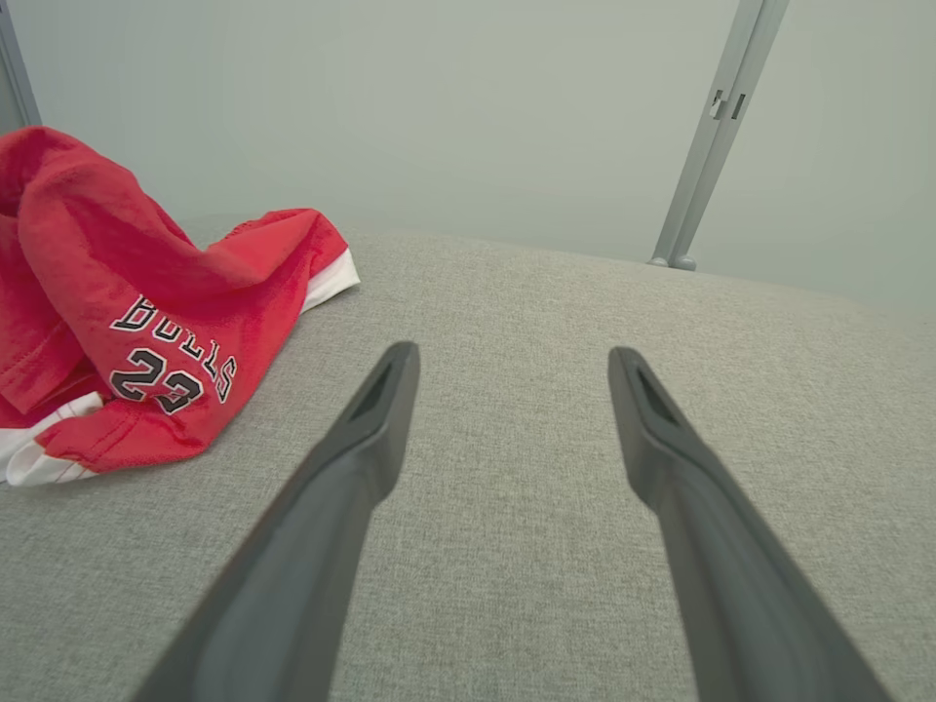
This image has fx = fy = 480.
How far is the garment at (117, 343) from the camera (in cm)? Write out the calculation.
Real size ≈ 12.9 cm
Edge pixels: (117, 165), (117, 469)
Size in pixels = 469 − 165 = 304 px
Distance from the camera = focal length × real size ÷ size in pixels = 480 × 12.9 ÷ 304 = 20.4 cm
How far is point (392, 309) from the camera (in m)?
0.325
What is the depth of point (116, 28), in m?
0.588
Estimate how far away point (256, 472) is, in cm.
21.5
